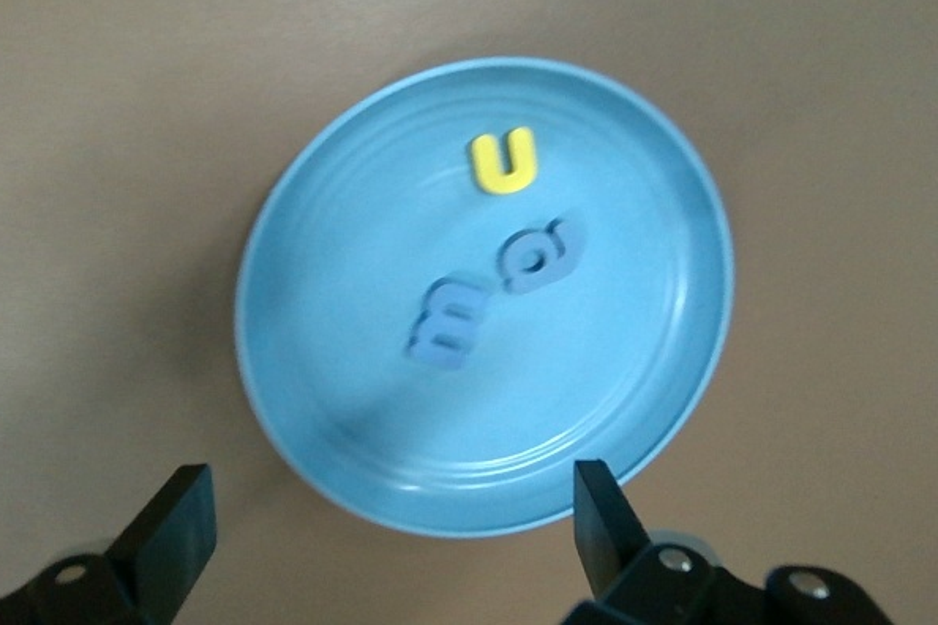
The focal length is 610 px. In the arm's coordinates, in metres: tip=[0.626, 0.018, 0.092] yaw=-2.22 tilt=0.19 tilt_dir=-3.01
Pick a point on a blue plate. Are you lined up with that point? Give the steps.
Blue plate: at (588, 365)
Going straight down, the gripper lands at: (377, 340)
Gap right in the image ≈ 0.090 m
Gap up in the image ≈ -0.018 m
Image right, in the arm's axes = (cos(yaw), sin(yaw)) = (cos(-2.22), sin(-2.22)) = (-0.605, -0.797)
Image up, in the arm's axes = (-sin(yaw), cos(yaw)) = (0.797, -0.605)
Move = gap right × image right + gap up × image up = 0.090 × (-0.605, -0.797) + (-0.018) × (0.797, -0.605) = (-0.069, -0.061) m
Target = tip + move = (0.626, 0.018) + (-0.069, -0.061) = (0.557, -0.043) m
Distance to move = √((-0.069)² + (-0.061)²) = 0.092 m
Lined up (within 0.02 m)? 0.092 ≥ 0.02, so no
